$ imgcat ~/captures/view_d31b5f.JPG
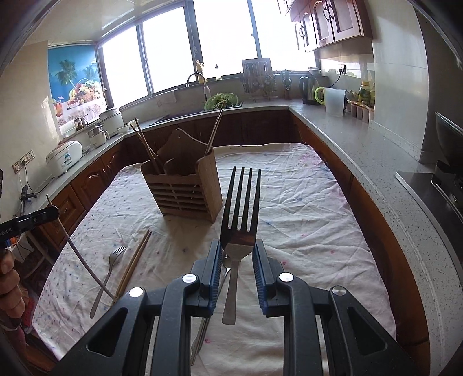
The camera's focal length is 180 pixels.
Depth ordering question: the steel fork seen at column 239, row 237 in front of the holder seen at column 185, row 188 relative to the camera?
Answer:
Yes
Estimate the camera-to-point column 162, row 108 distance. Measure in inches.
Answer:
About 66.1 inches
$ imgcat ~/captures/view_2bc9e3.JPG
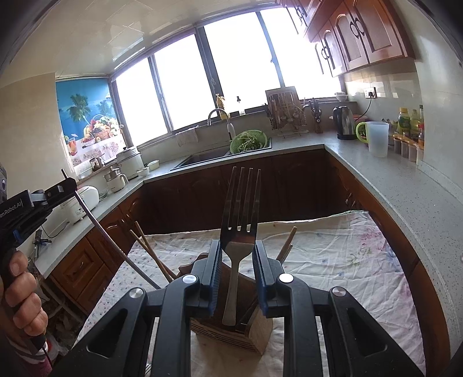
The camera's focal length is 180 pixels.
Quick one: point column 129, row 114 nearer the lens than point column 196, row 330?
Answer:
No
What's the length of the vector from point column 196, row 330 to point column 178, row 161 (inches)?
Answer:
About 61.1 inches
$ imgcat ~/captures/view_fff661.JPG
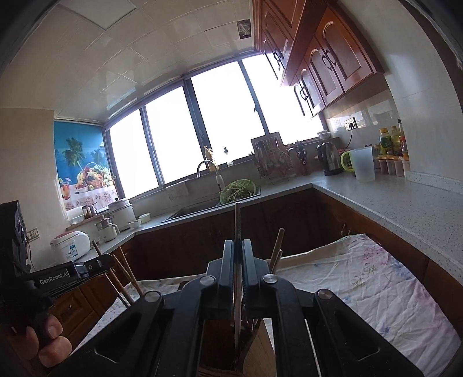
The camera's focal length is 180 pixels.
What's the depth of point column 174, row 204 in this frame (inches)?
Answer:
About 71.4 inches
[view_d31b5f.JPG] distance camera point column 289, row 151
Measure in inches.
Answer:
About 22.3 inches
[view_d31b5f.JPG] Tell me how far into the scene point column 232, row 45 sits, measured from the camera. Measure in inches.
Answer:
About 54.1 inches
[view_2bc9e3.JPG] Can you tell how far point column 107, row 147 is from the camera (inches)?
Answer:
About 65.4 inches
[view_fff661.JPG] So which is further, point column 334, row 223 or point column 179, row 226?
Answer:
Point column 179, row 226
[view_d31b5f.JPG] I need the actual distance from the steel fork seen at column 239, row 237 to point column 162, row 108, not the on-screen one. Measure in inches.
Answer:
About 80.0 inches
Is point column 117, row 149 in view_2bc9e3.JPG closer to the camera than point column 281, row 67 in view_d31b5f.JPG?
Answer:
No
